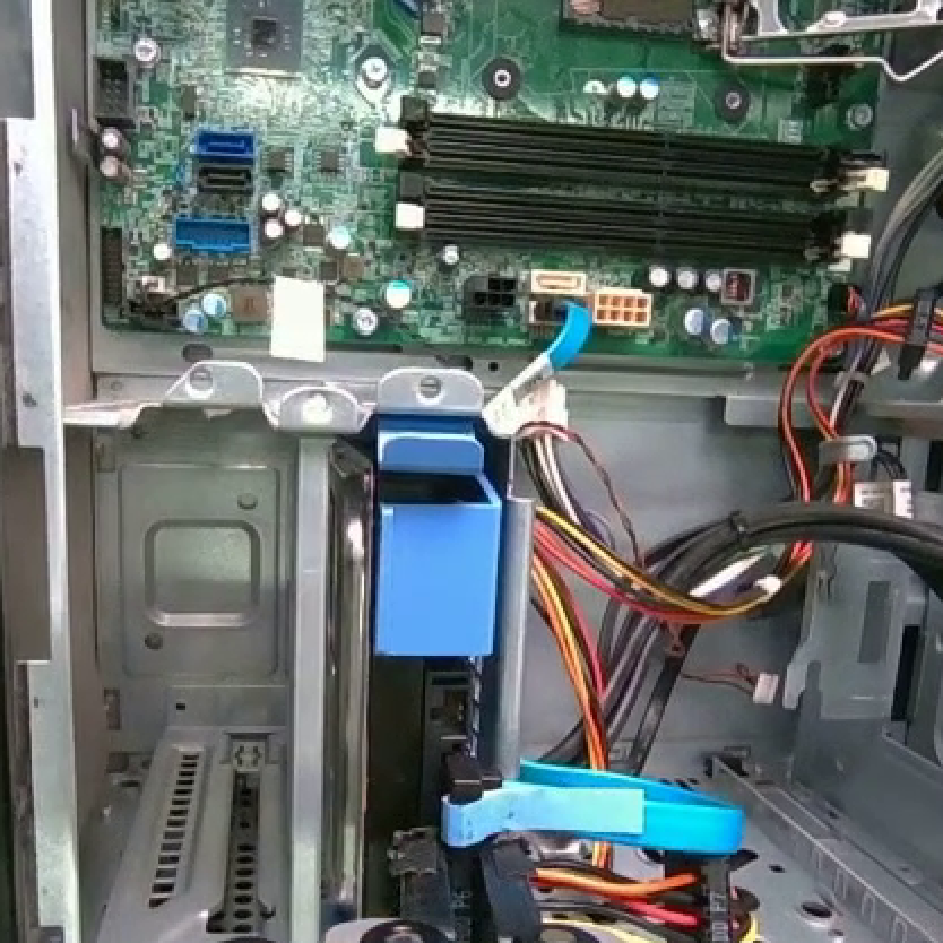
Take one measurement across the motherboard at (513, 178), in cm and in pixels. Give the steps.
Real span ≈ 23.4 cm
Endpoints: (101, 173), (872, 184)
Apparent span = sqrt((872 - 101)^2 + (184 - 173)^2) = 771 px
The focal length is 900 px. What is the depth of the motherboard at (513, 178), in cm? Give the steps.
Depth = focal length * real span / apparent span = 900 * 23.4 / 771 = 27.3 cm
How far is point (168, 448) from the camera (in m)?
0.295
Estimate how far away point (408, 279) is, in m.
0.279
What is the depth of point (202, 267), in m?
0.271
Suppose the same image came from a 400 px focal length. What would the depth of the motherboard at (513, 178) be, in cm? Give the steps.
Depth = focal length * real span / apparent span = 400 * 23.4 / 771 = 12.1 cm
